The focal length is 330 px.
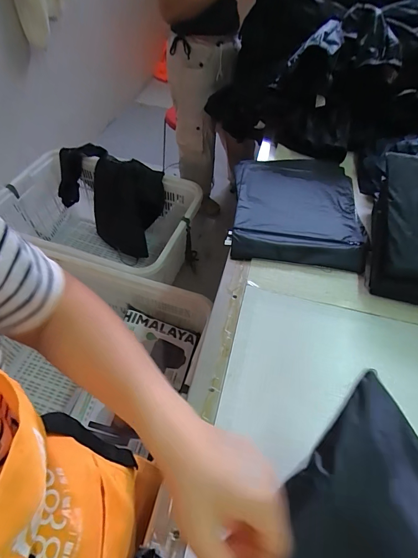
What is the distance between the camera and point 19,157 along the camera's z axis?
65.42 inches

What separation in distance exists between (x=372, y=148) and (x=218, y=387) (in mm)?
755

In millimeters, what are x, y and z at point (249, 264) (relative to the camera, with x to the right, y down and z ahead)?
(83, -29, 675)

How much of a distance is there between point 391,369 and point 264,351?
0.210 meters

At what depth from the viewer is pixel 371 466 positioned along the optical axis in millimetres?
320

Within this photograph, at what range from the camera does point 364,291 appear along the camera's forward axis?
0.649m

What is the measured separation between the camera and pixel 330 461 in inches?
12.47

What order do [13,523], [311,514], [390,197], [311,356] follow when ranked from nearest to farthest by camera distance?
[13,523]
[311,514]
[311,356]
[390,197]

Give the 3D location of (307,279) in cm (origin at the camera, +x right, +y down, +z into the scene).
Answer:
(19.6, 0.1, 65.7)

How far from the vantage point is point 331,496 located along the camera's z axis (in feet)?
0.960

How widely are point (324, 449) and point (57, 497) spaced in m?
0.265

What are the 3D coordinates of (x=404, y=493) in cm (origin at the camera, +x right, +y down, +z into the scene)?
(19.4, 21.3, 33.0)

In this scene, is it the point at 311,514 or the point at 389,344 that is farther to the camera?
the point at 389,344

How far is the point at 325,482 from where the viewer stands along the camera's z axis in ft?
0.991

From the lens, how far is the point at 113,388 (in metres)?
0.290

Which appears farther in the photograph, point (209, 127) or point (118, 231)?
point (118, 231)

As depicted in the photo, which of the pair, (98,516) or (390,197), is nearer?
(98,516)

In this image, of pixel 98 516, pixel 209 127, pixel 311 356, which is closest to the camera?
pixel 98 516

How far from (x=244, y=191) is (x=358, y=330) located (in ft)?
1.370

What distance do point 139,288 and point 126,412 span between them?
86.2cm

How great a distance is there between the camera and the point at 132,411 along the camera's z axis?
0.277m

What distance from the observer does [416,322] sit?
611 millimetres

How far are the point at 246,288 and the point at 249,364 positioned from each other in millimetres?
157
